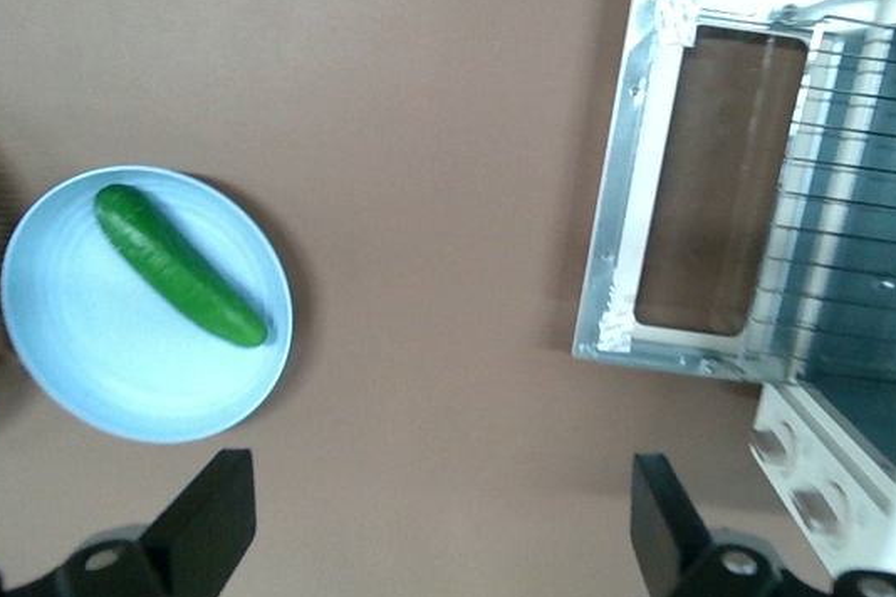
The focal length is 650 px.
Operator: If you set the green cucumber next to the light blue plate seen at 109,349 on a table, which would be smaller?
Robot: green cucumber
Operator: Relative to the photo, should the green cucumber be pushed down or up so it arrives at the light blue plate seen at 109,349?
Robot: down
